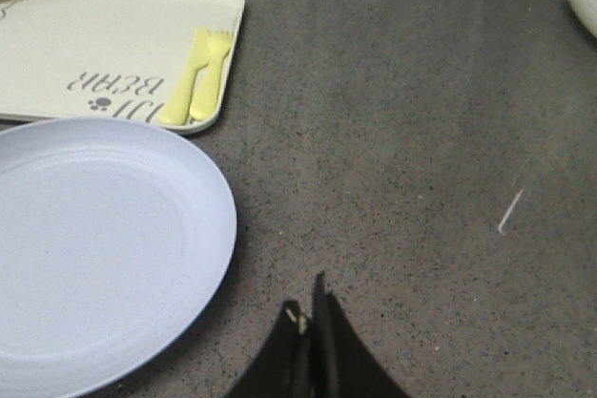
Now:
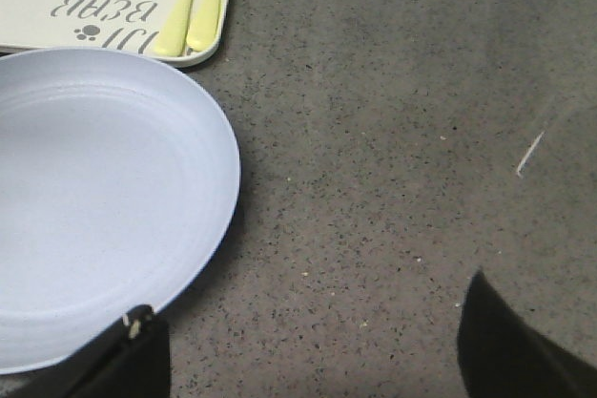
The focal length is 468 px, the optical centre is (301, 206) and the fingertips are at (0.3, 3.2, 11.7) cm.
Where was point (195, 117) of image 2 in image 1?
[196, 178]
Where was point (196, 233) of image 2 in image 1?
[193, 282]
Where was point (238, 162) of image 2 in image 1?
[235, 218]
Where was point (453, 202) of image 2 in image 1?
[431, 254]
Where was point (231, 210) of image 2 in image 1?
[227, 262]
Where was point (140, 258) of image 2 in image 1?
[141, 305]
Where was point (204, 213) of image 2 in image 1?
[202, 264]
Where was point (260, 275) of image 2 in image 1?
[253, 320]
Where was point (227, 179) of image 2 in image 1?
[224, 233]
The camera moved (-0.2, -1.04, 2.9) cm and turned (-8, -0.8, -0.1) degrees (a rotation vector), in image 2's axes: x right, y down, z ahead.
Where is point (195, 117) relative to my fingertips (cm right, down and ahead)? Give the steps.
Match in image 1: (196, 178)
Lens distortion: small
Without the rotation = (196, 178) rotated by (8, 0.8, 0.1) degrees = (201, 111)
Disparity in x = 201 - 195 = 6 px, too small to triangulate
Estimated depth ≈ 32.3 cm
Right of the camera = (x - centre x) · depth / focal length = (195 - 301) · 32.3 / 468 = -7.3 cm
Down from the camera = (y - centre y) · depth / focal length = (117 - 206) · 32.3 / 468 = -6.1 cm
Offset = (right, down, depth) - fingertips = (-7.3, -6.1, 32.3) - (0.3, 3.2, 11.7) = (-7.6, -9.3, 20.6) cm
Would the fingertips close on that exact spot? no
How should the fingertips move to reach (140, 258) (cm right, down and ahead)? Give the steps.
Match in image 1: (141, 305)
Lens distortion: small
Without the rotation = (141, 305) rotated by (8, 0.8, 0.1) degrees = (151, 238)
Disparity in y = 238 - 258 = -20 px
Pixels from centre = 238 - 206 = 32 px
Depth = (focal length · move down - pixels from centre · move ahead) / disparity = (468 · (-1.04) - 32 · 2.9) / (-20) = (-486.72 - 92.8) / (-20) = -579.52 / (-20) = 29.0 cm
Right of the camera = (x - centre x) · depth / focal length = (140 - 301) · 29.0 / 468 = -10.0 cm
Down from the camera = (y - centre y) · depth / focal length = (258 - 206) · 29.0 / 468 = 3.2 cm
Offset = (right, down, depth) - fingertips = (-10.0, 3.2, 29.0) - (0.3, 3.2, 11.7) = (-10.3, 0.0, 17.3) cm
Would the fingertips close on that exact spot? no
